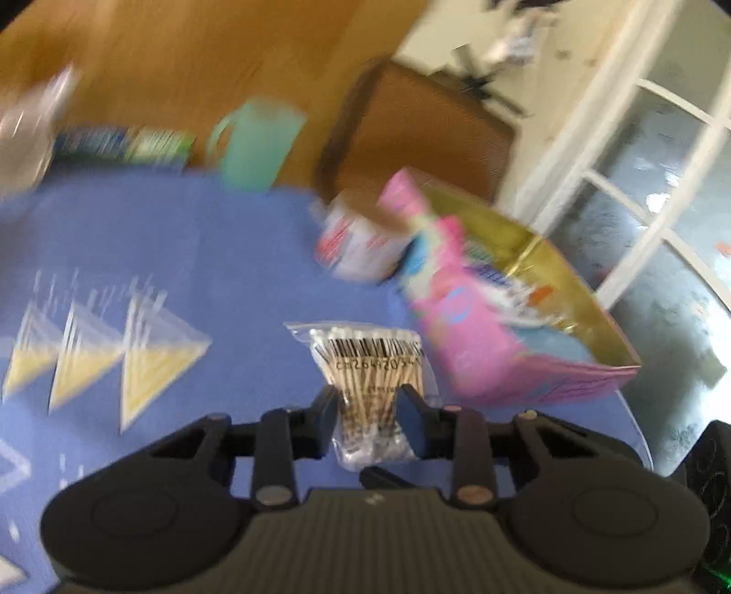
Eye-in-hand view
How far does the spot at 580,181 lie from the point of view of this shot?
62.3 centimetres
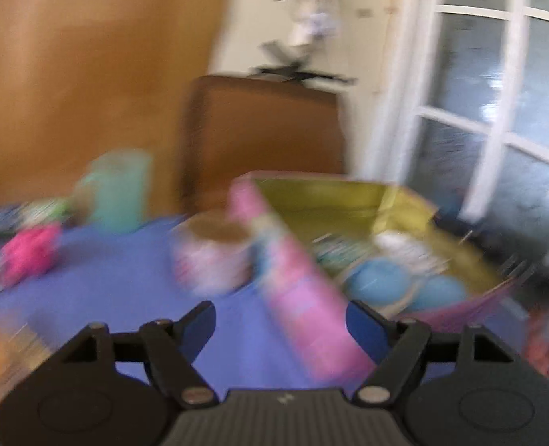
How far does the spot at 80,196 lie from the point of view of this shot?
37.7 centimetres
